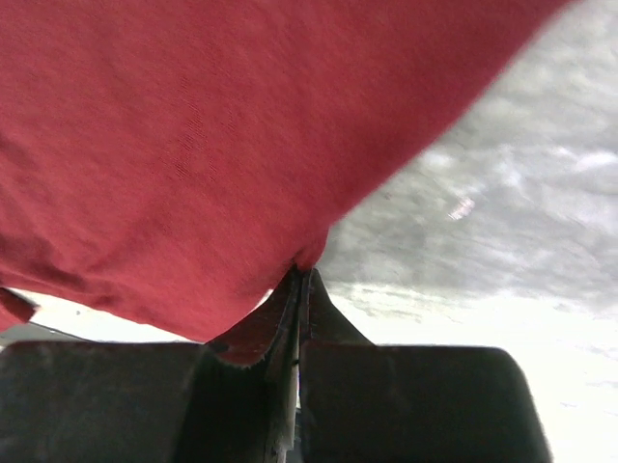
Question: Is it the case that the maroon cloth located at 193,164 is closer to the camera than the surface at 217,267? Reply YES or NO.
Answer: YES

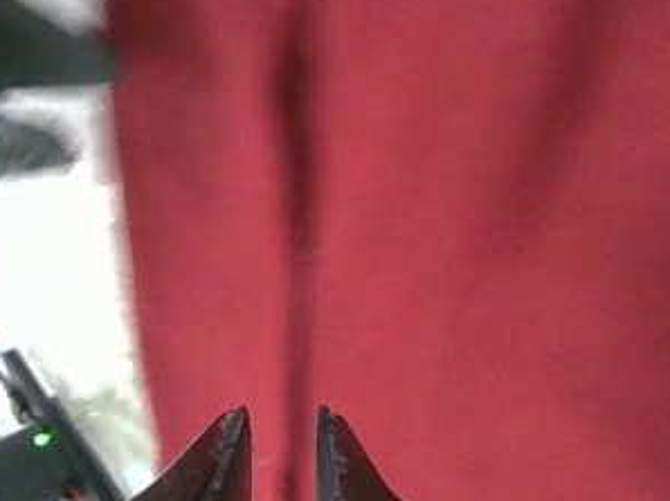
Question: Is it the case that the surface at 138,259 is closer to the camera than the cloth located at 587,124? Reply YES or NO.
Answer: NO

